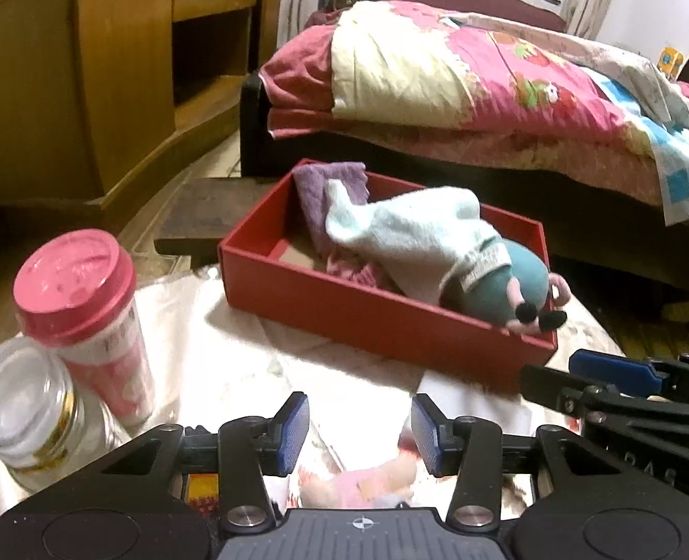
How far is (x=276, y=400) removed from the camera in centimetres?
28.4

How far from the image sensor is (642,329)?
775mm

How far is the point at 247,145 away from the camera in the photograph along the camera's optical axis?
52.4cm

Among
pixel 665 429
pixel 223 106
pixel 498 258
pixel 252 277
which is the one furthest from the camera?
pixel 223 106

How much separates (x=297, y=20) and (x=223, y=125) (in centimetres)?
172.1

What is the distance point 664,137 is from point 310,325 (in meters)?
0.654

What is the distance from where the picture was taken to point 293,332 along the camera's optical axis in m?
0.336

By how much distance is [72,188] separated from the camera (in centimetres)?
65.9

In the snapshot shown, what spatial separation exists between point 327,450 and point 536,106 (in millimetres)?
502

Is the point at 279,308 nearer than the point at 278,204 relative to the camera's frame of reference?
Yes

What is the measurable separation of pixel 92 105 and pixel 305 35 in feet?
1.365

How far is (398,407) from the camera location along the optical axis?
291 millimetres

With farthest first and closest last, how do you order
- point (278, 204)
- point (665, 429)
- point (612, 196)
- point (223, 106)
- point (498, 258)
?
1. point (223, 106)
2. point (612, 196)
3. point (278, 204)
4. point (498, 258)
5. point (665, 429)

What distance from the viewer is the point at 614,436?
0.084 m

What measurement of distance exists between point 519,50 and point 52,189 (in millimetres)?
949

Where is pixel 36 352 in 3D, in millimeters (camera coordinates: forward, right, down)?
(138, -149, 30)

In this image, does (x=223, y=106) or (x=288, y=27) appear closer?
(x=223, y=106)

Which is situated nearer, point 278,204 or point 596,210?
point 278,204

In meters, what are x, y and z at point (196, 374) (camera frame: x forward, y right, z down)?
(0.291, -0.122, 0.075)

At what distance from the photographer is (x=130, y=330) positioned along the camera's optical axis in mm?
204

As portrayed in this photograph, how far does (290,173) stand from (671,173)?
620 millimetres

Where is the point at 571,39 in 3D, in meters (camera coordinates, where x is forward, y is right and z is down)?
(0.560, 0.441, -0.497)

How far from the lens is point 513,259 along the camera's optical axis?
0.271 meters
